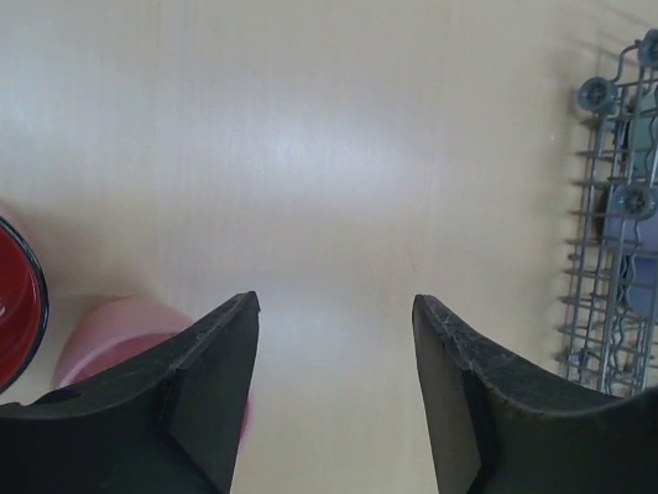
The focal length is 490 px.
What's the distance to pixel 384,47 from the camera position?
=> 33.6 centimetres
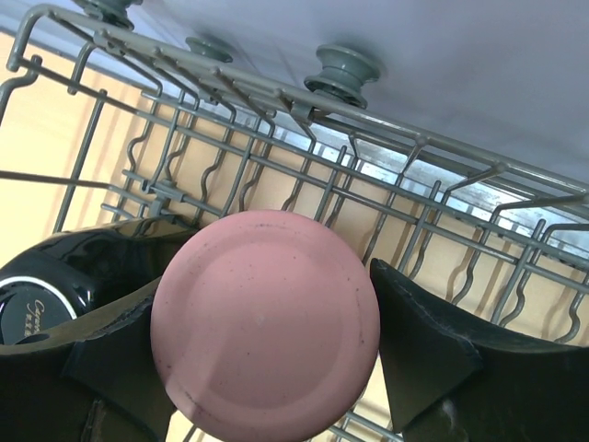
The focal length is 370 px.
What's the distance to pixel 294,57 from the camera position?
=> 17.9 centimetres
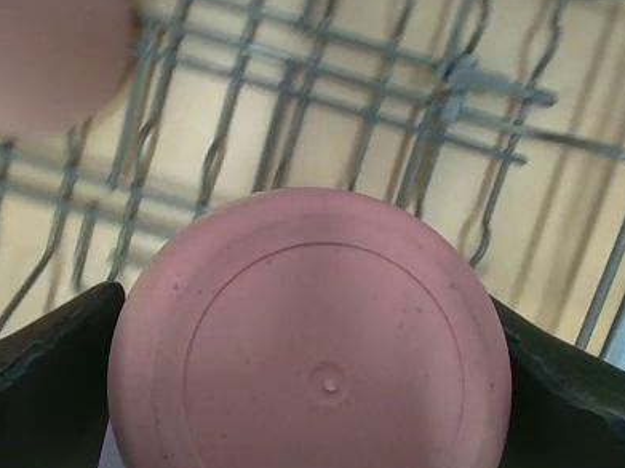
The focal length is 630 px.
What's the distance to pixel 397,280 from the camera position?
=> 10.6 centimetres
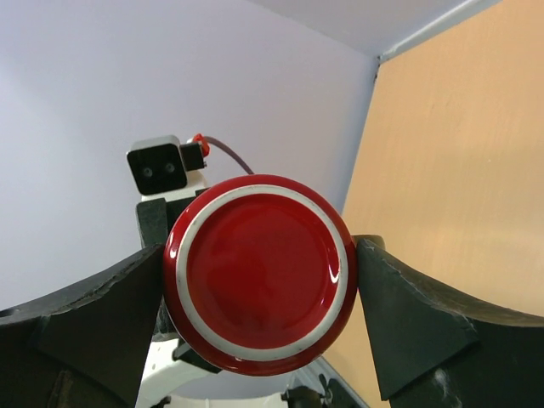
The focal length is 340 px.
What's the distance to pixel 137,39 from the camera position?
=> 67.9 centimetres
